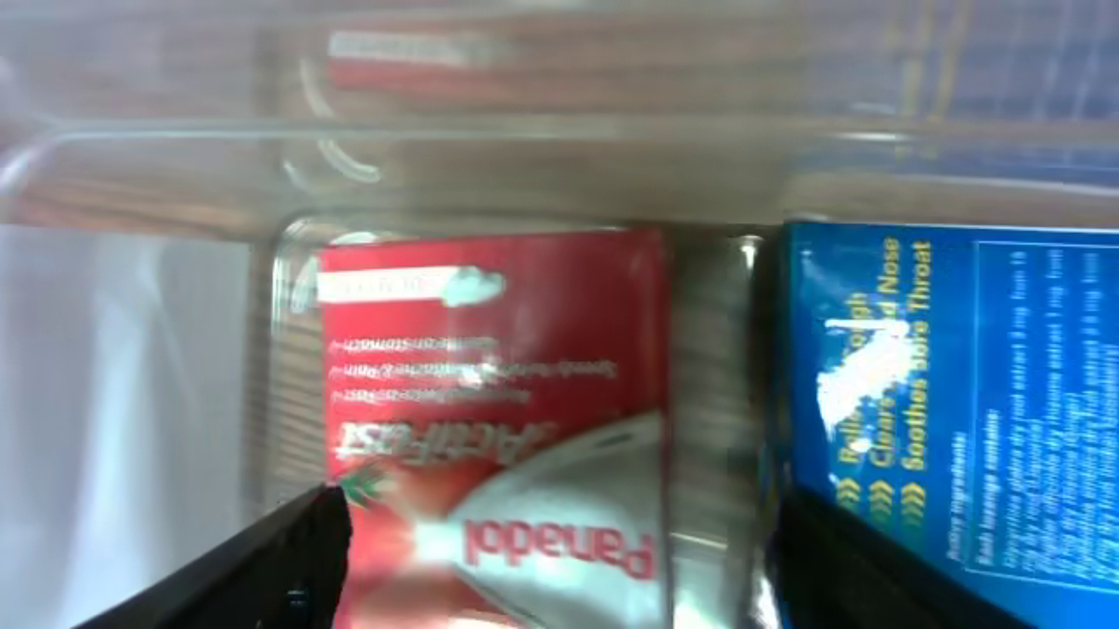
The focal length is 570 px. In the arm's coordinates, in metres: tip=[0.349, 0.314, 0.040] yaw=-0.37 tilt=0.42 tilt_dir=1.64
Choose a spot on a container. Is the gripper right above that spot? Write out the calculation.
Container: pixel (523, 142)
Where the gripper would land: (591, 440)
Gap right in the image ≈ -0.018 m
Gap up in the image ≈ 0.076 m
Image right, in the arm's axes = (cos(yaw), sin(yaw)) = (cos(-0.37), sin(-0.37)) = (0.932, -0.362)
Image up, in the arm's axes = (-sin(yaw), cos(yaw)) = (0.362, 0.932)
Move = gap right × image right + gap up × image up = -0.018 × (0.932, -0.362) + 0.076 × (0.362, 0.932) = (0.011, 0.077) m
New position = tip + move = (0.349, 0.314) + (0.011, 0.077) = (0.360, 0.391) m
Length of the move = √(0.011² + 0.077²) = 0.078 m
Lined up (within 0.02 m)? 0.078 ≥ 0.02, so no
